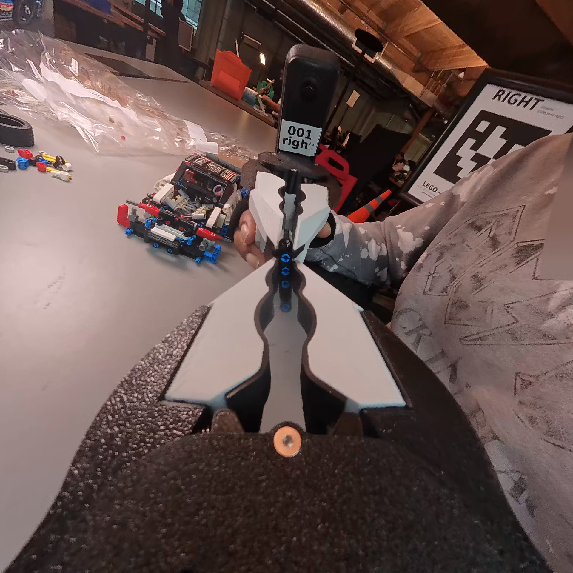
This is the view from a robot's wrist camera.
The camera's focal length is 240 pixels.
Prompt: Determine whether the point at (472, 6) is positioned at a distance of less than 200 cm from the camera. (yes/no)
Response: no

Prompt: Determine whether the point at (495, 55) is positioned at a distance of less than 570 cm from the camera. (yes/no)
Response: yes

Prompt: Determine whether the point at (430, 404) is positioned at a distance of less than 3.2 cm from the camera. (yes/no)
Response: no

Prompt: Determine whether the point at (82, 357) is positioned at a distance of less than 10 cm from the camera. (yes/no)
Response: no

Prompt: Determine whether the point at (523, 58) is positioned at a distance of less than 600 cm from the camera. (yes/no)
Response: yes

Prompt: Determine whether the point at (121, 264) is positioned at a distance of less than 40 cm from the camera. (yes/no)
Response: yes

